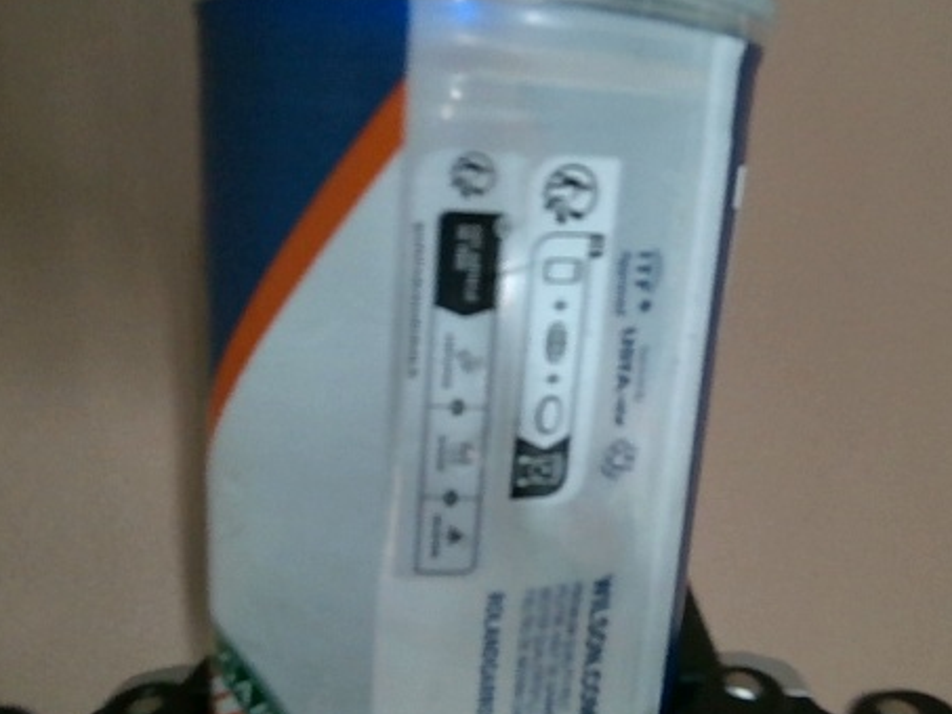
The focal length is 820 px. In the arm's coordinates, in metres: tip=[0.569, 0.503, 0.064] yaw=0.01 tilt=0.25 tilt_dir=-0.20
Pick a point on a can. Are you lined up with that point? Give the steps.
Can: at (476, 129)
Spot straight below the gripper: (434, 492)
Gap right in the image ≈ -0.010 m (as if seen from straight overhead; perspective puts the point's pixel right of the landing spot)
Gap up in the image ≈ 0.091 m
Image right, in the arm's axes = (cos(yaw), sin(yaw)) = (cos(0.01), sin(0.01)) = (1.000, 0.010)
Image up, in the arm's axes = (-sin(yaw), cos(yaw)) = (-0.010, 1.000)
Move = gap right × image right + gap up × image up = -0.010 × (1.000, 0.010) + 0.091 × (-0.010, 1.000) = (-0.011, 0.091) m
Goal = tip + move = (0.569, 0.503) + (-0.011, 0.091) = (0.558, 0.594) m
Length of the move = √((-0.011)² + 0.091²) = 0.092 m
Lined up (within 0.02 m)? 0.092 ≥ 0.02, so no
